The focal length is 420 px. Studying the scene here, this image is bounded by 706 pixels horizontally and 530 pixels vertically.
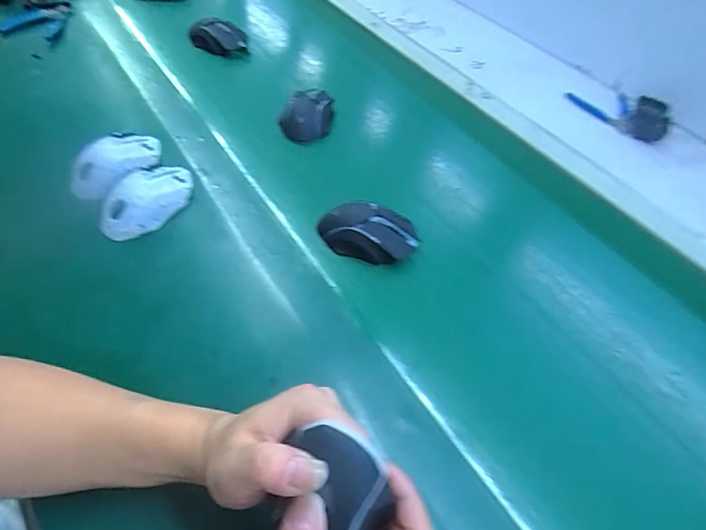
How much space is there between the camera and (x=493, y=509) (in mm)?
333

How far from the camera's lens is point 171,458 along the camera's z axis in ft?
0.927

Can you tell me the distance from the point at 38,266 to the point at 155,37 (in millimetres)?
548

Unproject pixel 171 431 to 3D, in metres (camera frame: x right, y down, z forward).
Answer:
(-0.123, 0.112, 0.286)

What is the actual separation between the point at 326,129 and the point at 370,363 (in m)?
0.372

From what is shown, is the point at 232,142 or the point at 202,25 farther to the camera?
the point at 202,25

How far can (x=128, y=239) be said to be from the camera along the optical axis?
47.4cm

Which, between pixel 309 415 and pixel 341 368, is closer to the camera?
pixel 309 415

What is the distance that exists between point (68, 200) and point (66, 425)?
320 millimetres

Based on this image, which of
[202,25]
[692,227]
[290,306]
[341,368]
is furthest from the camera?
[202,25]

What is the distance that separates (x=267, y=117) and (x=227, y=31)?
0.238 metres

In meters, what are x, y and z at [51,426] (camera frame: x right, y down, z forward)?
(-0.205, 0.109, 0.288)

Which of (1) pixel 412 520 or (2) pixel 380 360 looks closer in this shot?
(1) pixel 412 520

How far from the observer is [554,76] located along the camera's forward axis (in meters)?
0.796

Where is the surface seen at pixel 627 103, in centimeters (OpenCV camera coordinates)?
(48.4, -28.5, 74.6)

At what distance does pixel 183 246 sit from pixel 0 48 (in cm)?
56.8

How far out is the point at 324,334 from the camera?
42.1 centimetres

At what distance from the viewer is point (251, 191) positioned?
0.540m

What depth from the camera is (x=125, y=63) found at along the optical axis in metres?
0.709

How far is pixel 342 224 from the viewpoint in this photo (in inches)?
19.17

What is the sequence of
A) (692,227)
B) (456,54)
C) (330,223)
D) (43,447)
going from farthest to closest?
1. (456,54)
2. (692,227)
3. (330,223)
4. (43,447)

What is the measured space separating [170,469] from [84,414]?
7.2cm

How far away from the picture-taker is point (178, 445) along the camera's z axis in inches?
11.09
